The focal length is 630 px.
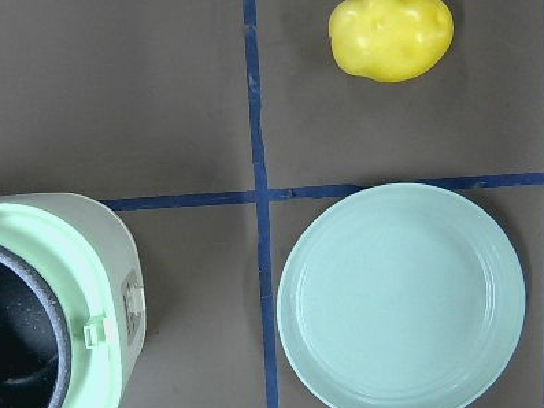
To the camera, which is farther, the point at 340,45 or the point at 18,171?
the point at 18,171

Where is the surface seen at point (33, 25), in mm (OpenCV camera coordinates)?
(-189, -142, 502)

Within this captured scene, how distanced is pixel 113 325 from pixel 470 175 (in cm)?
31.9

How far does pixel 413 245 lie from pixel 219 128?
18.5cm

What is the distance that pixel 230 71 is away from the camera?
512mm

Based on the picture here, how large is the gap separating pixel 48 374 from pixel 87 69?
23.9cm

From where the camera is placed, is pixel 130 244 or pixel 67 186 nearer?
pixel 130 244

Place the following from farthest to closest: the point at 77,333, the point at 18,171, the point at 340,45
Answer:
the point at 18,171 → the point at 340,45 → the point at 77,333

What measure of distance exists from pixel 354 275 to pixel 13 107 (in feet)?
1.013

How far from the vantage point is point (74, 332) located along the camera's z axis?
34.6cm

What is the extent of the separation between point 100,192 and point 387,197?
232 millimetres

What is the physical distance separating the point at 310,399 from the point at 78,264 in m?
0.273

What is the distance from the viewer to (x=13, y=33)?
1.645 feet

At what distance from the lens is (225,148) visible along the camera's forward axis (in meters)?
0.517

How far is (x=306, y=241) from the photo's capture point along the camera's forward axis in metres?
0.507

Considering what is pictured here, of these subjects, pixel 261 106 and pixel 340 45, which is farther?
pixel 261 106

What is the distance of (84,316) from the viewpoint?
34.8 cm

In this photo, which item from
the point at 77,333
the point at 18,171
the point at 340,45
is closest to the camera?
the point at 77,333

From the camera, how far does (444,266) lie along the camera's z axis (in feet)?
1.727

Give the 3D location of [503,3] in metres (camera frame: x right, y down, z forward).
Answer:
(0.184, -0.160, 0.515)

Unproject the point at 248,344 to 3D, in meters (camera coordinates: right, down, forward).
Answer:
(-0.020, 0.119, 0.534)

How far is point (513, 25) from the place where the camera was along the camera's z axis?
0.517m

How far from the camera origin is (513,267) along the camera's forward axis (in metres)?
0.520
